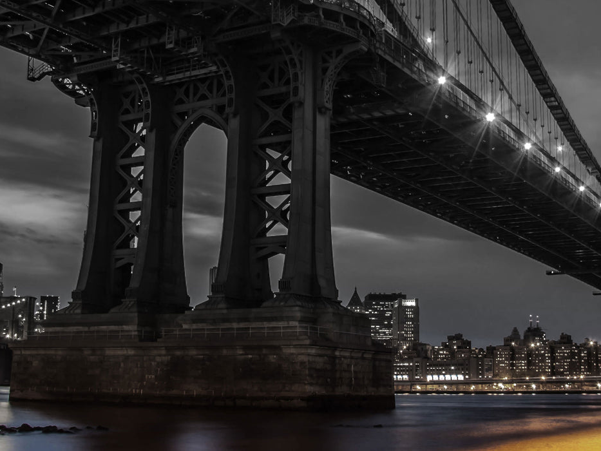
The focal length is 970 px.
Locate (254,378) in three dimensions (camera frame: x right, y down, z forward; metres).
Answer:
(-1.71, 5.74, 36.50)

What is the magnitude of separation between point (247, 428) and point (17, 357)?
945 inches

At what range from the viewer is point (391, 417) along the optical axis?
33889mm

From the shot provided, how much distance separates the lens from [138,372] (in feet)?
132

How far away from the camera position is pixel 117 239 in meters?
45.9

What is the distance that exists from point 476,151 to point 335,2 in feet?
69.4

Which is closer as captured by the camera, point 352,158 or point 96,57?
point 96,57

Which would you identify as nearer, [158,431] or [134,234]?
[158,431]

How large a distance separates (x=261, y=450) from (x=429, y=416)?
19.3m

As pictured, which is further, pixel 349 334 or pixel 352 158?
pixel 352 158

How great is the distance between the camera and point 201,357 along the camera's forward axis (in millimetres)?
38226

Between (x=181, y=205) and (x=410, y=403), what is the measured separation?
88.6ft

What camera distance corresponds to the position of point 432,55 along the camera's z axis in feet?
167

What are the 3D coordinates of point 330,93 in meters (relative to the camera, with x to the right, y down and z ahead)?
(1.30, -5.64, 41.54)

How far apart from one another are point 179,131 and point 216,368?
1230 centimetres

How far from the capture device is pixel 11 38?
43.5 metres

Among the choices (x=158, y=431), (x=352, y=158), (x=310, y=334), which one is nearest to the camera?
(x=158, y=431)

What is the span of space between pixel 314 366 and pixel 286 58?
43.2 feet

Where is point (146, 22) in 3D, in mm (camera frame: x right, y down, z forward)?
(-6449, -8522, 40927)

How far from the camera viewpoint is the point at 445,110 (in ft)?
175

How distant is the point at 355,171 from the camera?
68.6 metres

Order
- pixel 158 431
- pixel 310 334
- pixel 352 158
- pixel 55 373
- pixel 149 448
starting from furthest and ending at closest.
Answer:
pixel 352 158 > pixel 55 373 > pixel 310 334 > pixel 158 431 > pixel 149 448

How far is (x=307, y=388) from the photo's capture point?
35.3 m
